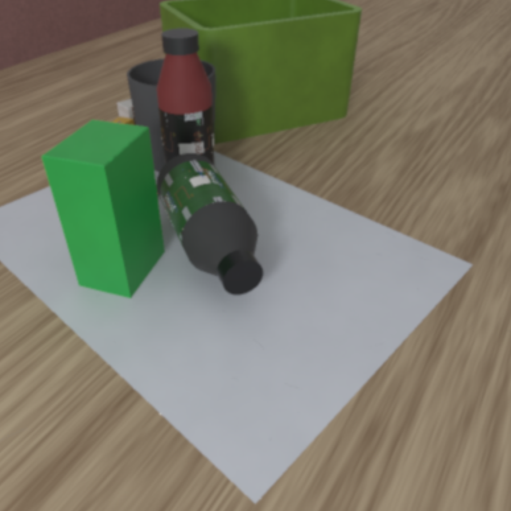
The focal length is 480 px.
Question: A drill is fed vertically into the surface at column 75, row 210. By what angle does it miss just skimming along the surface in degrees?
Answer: 0 deg

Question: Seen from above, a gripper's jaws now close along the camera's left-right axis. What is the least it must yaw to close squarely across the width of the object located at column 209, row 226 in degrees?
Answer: 23 deg

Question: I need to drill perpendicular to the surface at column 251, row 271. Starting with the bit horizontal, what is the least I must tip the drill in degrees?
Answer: 0 deg

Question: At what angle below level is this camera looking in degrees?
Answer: 38 deg

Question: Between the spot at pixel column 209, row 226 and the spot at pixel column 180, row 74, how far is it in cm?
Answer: 14.1 cm

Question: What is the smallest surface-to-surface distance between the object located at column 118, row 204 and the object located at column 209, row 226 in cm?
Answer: 0.9 cm

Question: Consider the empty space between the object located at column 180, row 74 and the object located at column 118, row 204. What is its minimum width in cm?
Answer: 8.0 cm

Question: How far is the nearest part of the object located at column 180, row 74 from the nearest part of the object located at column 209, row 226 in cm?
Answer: 1.3 cm

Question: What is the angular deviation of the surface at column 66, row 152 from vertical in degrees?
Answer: 89 deg

